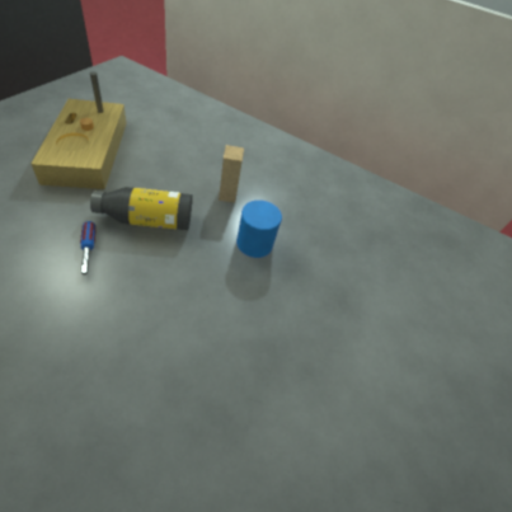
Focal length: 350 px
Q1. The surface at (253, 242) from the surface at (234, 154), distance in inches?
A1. 5.1 inches

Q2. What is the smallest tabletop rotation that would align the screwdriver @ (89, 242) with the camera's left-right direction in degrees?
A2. 77 deg

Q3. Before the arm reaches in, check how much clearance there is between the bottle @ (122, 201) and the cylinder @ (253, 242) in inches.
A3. 2.7 inches

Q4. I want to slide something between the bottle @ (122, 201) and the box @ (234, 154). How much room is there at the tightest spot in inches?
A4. 1.9 inches

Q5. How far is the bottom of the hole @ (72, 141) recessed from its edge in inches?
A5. 0.2 inches

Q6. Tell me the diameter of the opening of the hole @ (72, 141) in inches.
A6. 1.8 inches

